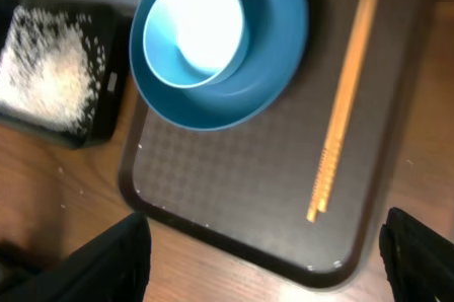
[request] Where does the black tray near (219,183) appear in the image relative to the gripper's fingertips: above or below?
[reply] In the image, the black tray near (219,183) is above the gripper's fingertips.
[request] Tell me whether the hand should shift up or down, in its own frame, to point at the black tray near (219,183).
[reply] Move the gripper down.
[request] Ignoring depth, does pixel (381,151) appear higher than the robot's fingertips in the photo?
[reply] Yes.
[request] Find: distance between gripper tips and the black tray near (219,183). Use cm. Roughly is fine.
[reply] 28 cm from the fingertips.
